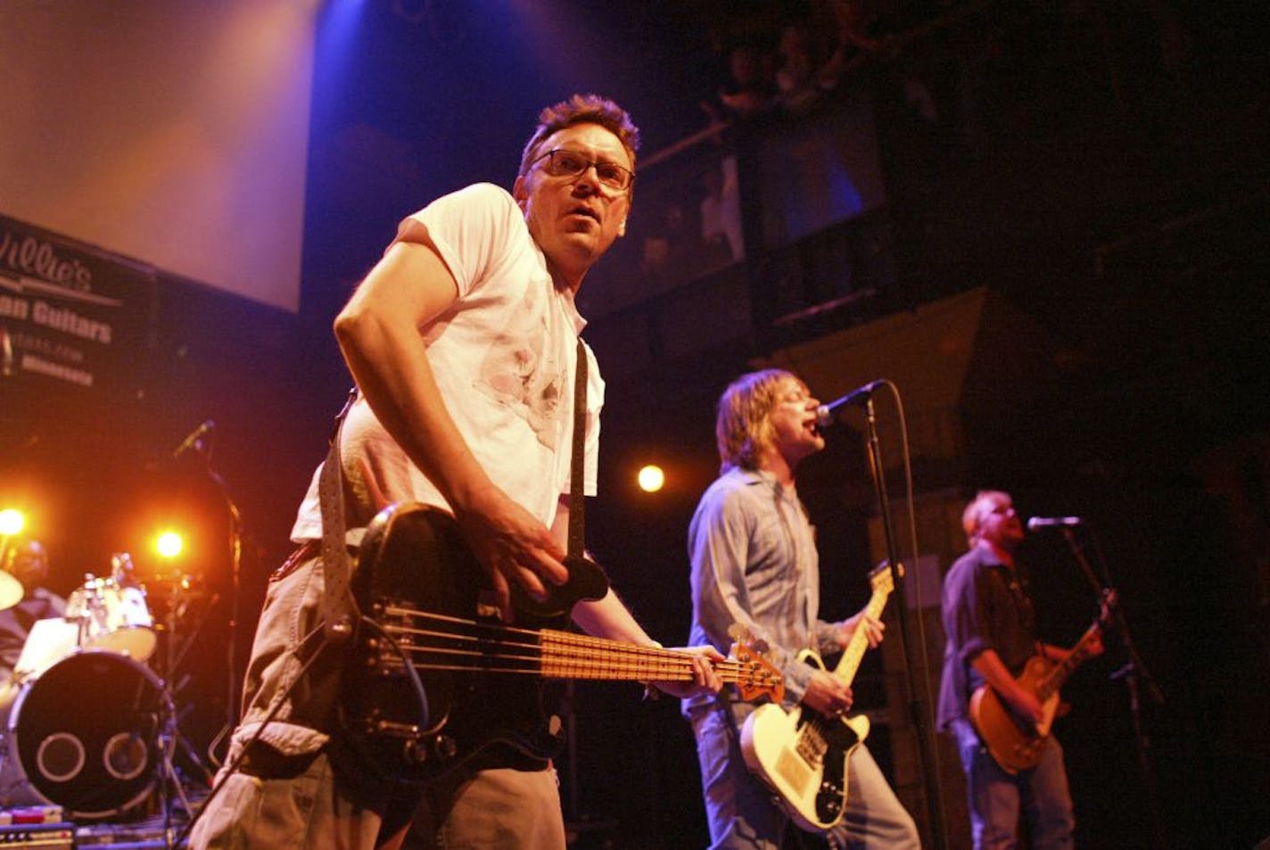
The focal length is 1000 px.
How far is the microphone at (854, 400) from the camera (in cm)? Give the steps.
Edge pixels: (816, 416), (883, 385)
Physical size across the line of sight ≈ 32.4 cm
Apparent size = √((883 − 816)² + (416 − 385)²) = 74 px
Distance = focal length × physical size / apparent size = 1000 × 32.4 / 74 = 437.8 cm
